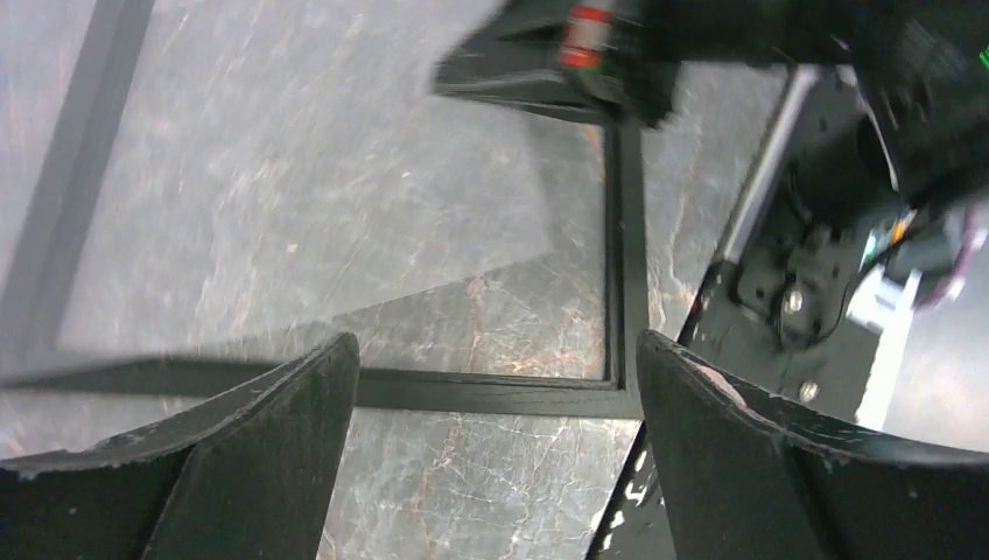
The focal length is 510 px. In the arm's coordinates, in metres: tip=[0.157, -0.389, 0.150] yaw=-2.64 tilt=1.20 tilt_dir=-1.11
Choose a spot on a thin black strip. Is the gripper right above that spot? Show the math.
Thin black strip: pixel (70, 180)
Spot straight below the gripper: (474, 391)
Gap right in the picture ≈ -0.230 m
Gap up in the picture ≈ 0.115 m
Picture right, in the arm's axes = (cos(yaw), sin(yaw)) = (cos(-2.64), sin(-2.64)) = (-0.877, -0.481)
Picture up, in the arm's axes = (-sin(yaw), cos(yaw)) = (0.481, -0.877)
Move = gap right × picture right + gap up × picture up = -0.230 × (-0.877, -0.481) + 0.115 × (0.481, -0.877) = (0.257, 0.010) m
Target = tip + move = (0.157, -0.389) + (0.257, 0.010) = (0.414, -0.379) m
Distance to move = √(0.257² + 0.010²) = 0.257 m
Lined up (within 0.02 m)? 0.257 ≥ 0.02, so no
